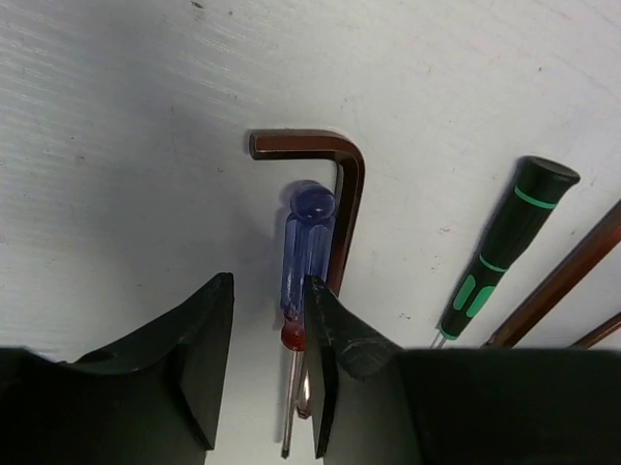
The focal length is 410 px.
Prompt: Distance the end effector must still advance to draw level with the stubby green-handled screwdriver at (543, 181) (cm)? Digits only.
Response: 3.3

Prompt: In order to align with the stubby green-handled screwdriver at (543, 181), should the arm translate left or right?
Response: right

